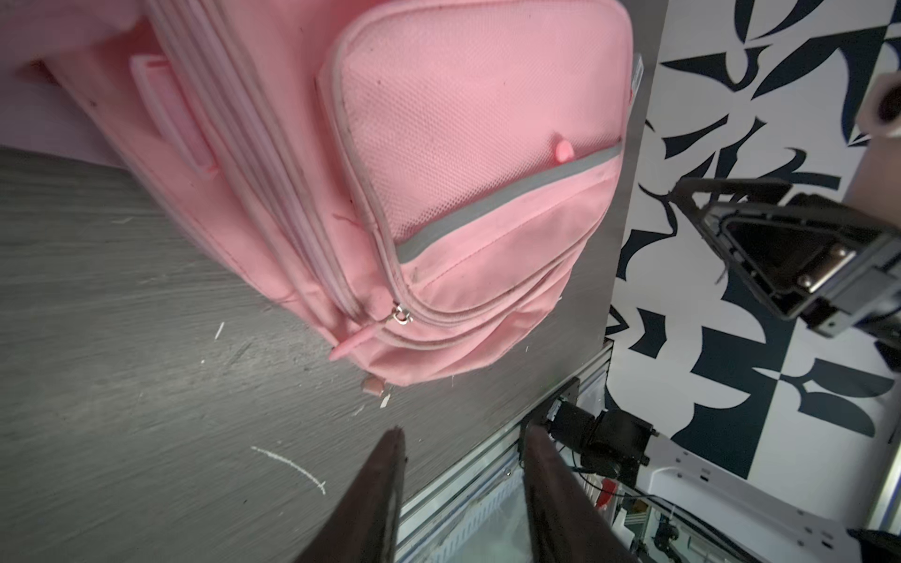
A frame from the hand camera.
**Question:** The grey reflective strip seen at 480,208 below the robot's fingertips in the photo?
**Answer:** no

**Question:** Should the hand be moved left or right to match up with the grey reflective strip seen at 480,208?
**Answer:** right

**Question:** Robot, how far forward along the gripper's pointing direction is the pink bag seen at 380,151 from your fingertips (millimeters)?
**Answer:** 80 mm

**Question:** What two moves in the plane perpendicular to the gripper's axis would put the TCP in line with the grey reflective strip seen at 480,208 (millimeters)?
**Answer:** 14 mm right, 37 mm up

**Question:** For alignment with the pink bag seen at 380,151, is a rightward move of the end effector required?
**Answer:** no

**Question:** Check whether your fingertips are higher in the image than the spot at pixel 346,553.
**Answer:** yes

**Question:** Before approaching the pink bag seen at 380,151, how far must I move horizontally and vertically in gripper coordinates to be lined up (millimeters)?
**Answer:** 32 mm left, 70 mm up

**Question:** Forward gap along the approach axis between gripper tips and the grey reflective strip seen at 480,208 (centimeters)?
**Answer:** 11.2 cm

